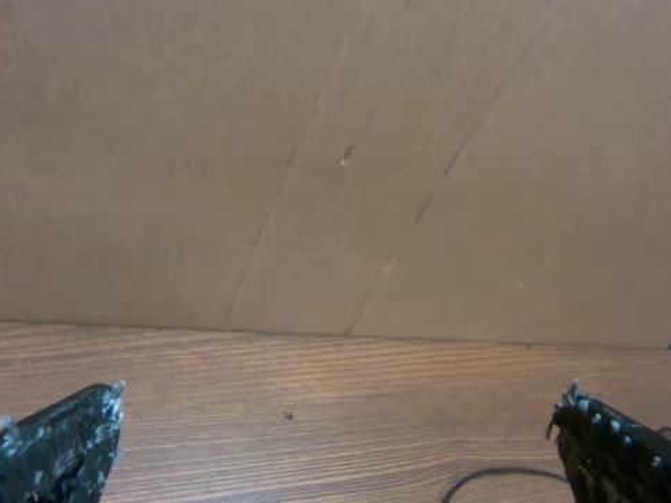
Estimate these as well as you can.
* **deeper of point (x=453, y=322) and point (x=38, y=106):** Point (x=453, y=322)
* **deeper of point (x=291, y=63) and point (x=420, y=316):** Point (x=420, y=316)
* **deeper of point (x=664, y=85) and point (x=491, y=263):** Point (x=491, y=263)
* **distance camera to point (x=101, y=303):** 0.42 m
